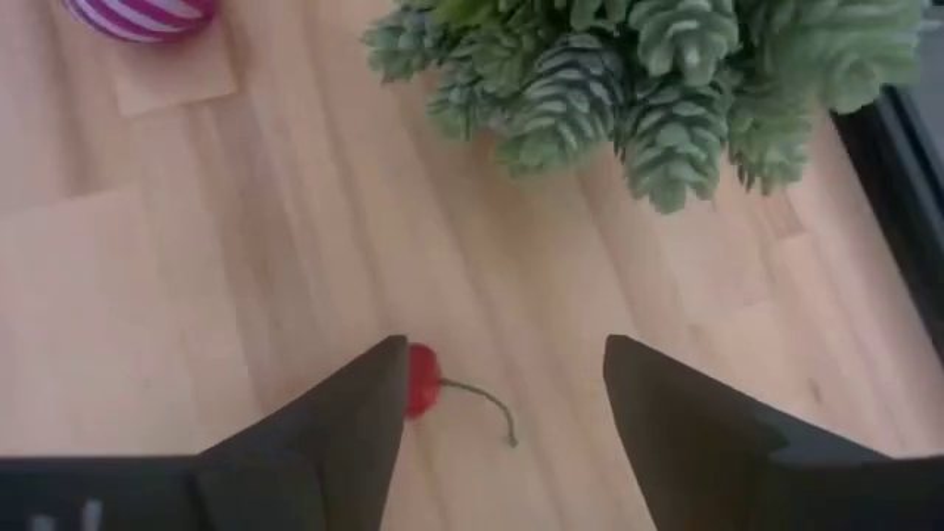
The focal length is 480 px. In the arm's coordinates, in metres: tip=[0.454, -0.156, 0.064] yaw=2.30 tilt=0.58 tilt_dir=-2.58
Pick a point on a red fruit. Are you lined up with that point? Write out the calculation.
Red fruit: pixel (424, 363)
Spot straight below the gripper: (474, 356)
Offset right in the image ≈ -0.019 m
Offset up in the image ≈ -0.003 m
Image right, in the arm's axes = (cos(yaw), sin(yaw)) = (cos(2.30), sin(2.30)) = (-0.666, 0.746)
Image up, in the arm's axes = (-sin(yaw), cos(yaw)) = (-0.746, -0.666)
Move = offset right · image right + offset up · image up = -0.019 · (-0.666, 0.746) + (-0.003) · (-0.746, -0.666) = (0.015, -0.012) m
Target = tip + move = (0.454, -0.156) + (0.015, -0.012) = (0.469, -0.168) m
Length of the move = √(0.015² + (-0.012)²) = 0.019 m
Lined up (within 0.02 m)? 0.019 < 0.02, so yes
